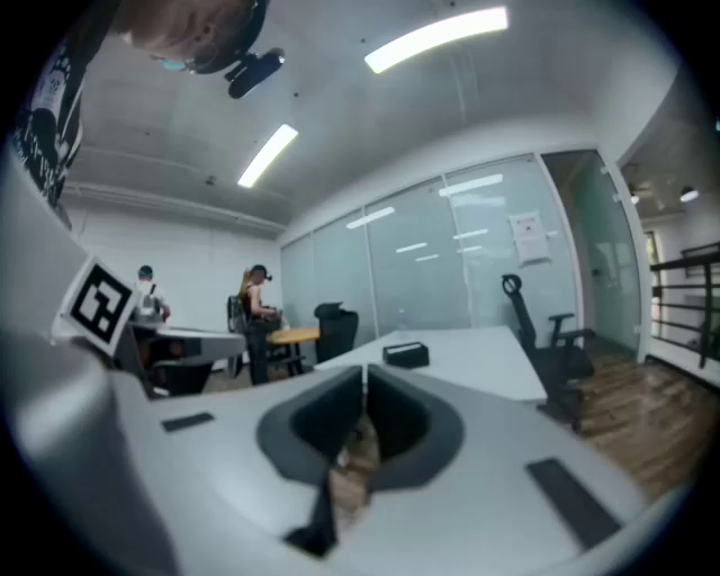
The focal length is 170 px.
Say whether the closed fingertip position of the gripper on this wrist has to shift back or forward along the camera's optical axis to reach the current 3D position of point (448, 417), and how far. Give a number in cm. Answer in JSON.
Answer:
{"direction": "back", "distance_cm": 5.6}

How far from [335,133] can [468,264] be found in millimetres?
2619

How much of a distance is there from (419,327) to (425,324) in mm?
86

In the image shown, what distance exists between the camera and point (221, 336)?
0.444 ft

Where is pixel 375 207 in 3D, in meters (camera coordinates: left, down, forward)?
(-0.147, -1.031, 2.153)

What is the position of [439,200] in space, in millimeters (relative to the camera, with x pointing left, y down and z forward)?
(-833, -927, 1678)

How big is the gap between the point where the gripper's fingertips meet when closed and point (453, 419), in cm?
7.0

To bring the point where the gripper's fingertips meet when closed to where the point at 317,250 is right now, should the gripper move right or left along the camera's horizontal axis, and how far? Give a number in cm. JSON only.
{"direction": "left", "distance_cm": 77.5}

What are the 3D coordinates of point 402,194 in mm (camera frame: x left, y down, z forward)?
(-473, -1124, 1936)

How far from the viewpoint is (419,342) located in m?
0.812

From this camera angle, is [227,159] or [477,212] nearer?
[477,212]

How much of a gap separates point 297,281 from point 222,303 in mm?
1517

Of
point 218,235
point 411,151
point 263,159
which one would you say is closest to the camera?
point 263,159

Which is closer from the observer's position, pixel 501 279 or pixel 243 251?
pixel 501 279

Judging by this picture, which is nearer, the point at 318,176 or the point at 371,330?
the point at 371,330

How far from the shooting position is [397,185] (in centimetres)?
198.6

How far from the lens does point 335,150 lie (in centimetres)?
238.2

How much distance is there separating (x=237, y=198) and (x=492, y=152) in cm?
449.0

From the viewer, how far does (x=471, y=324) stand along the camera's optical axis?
146.5cm

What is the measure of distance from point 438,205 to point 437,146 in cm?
84.9

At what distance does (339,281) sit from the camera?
245.9 cm

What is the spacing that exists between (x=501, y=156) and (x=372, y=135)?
187.1 centimetres

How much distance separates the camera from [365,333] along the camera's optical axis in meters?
2.169

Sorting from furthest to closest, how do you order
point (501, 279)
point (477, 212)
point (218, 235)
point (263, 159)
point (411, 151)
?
point (218, 235), point (411, 151), point (263, 159), point (477, 212), point (501, 279)

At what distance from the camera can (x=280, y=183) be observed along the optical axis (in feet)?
9.771

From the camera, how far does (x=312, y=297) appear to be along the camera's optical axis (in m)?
2.800

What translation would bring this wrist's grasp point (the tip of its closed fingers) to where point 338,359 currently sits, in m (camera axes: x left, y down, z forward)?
(0.152, 0.405, 0.865)
